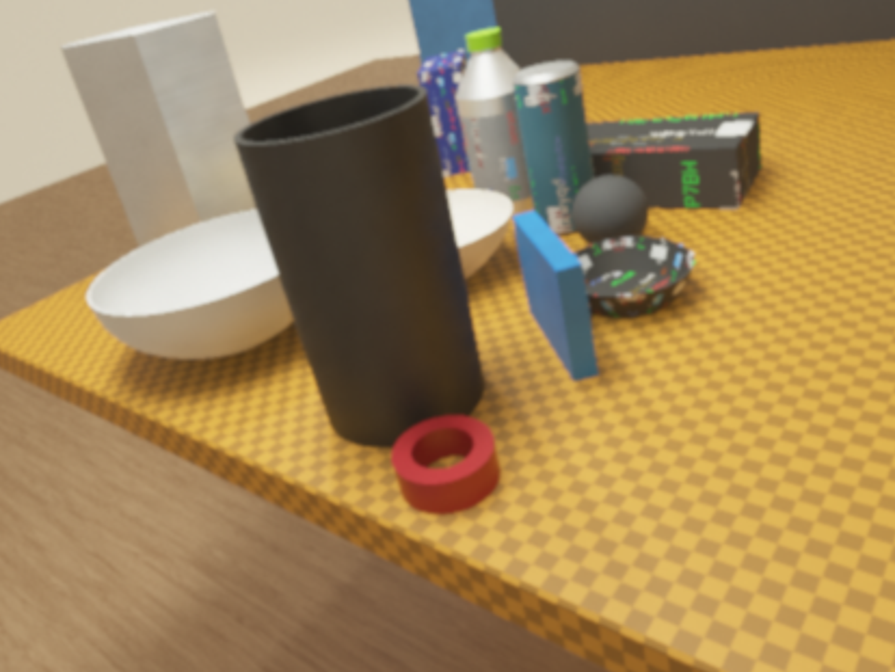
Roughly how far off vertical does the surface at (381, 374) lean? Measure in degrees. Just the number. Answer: 1
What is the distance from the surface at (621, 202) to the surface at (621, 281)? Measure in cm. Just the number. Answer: 6.1
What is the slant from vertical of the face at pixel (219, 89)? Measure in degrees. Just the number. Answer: 0
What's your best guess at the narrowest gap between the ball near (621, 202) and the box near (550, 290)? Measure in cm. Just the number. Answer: 7.2
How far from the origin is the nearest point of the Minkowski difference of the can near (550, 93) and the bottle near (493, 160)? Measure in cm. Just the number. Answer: 2.6
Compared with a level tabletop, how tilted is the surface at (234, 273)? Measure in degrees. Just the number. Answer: 42
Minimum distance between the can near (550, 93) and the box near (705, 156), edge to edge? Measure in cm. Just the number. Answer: 0.9
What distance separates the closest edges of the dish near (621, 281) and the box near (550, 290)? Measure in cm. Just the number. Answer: 0.7
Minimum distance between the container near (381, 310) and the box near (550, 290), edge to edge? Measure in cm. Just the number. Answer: 4.5
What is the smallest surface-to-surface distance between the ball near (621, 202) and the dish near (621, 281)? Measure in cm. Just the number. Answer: 1.0
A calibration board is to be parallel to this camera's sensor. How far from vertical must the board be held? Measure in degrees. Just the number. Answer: 29
